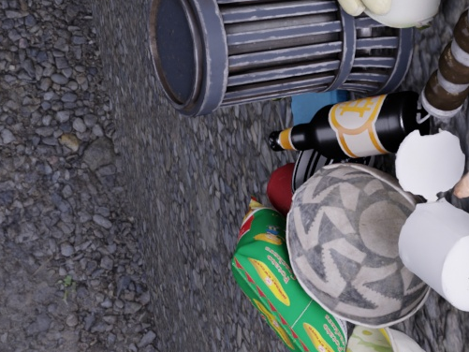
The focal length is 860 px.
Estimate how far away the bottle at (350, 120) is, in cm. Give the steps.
Edge pixels: (268, 144), (429, 116)
Actual size ≈ 17.0 cm
Size in the image = √((429 - 268)² + (144 - 116)²) = 163 px
Depth = focal length × actual size / size in the image = 860 × 17.0 / 163 = 89.7 cm
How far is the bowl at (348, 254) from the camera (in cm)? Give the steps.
Edge pixels: (356, 163), (357, 325)
Actual size ≈ 17.1 cm
Size in the image = √((357 - 356)² + (325 - 163)²) = 162 px
Depth = focal length × actual size / size in the image = 860 × 17.1 / 162 = 90.8 cm
